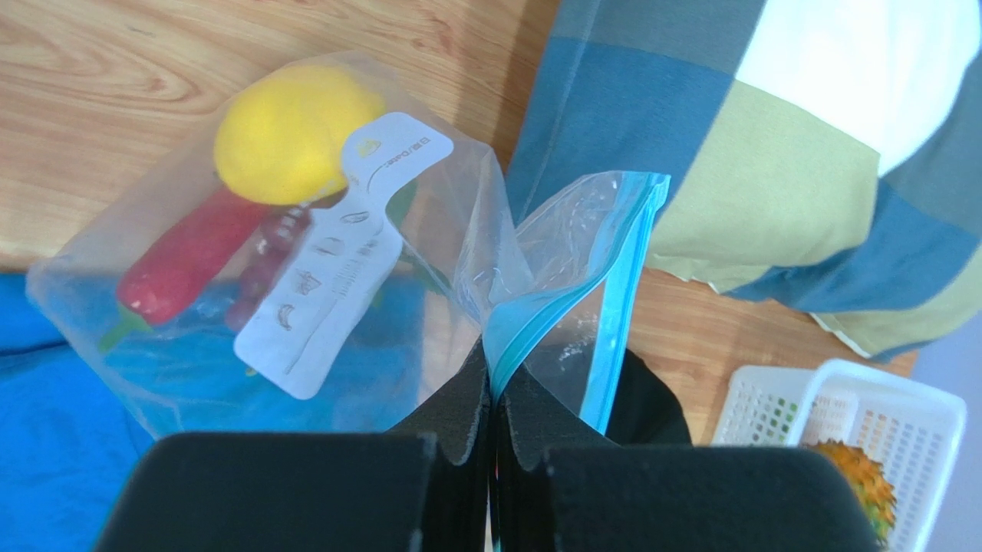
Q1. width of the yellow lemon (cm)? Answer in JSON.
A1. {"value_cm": 6.4}

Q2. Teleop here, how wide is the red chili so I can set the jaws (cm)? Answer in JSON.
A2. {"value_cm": 3.5}

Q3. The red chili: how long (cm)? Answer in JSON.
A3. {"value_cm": 10.9}

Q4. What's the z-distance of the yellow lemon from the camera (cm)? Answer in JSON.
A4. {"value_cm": 25.4}

